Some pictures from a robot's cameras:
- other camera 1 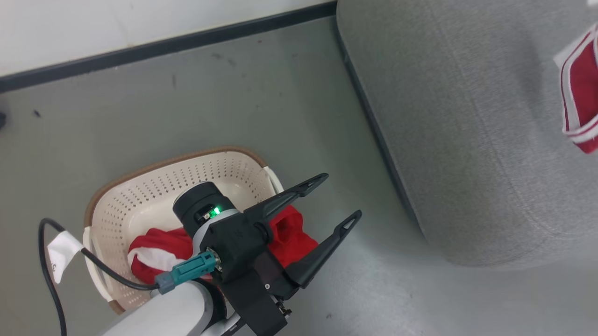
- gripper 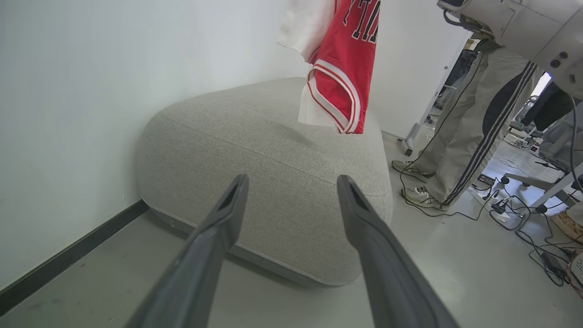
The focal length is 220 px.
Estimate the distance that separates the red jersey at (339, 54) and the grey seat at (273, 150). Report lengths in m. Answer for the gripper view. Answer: 0.203
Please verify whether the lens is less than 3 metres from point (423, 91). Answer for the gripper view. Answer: yes
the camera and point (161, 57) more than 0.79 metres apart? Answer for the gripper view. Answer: no
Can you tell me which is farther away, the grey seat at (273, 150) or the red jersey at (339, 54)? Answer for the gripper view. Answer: grey seat
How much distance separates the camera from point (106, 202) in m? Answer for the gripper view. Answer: 0.485
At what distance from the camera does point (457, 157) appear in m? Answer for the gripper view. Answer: 0.933
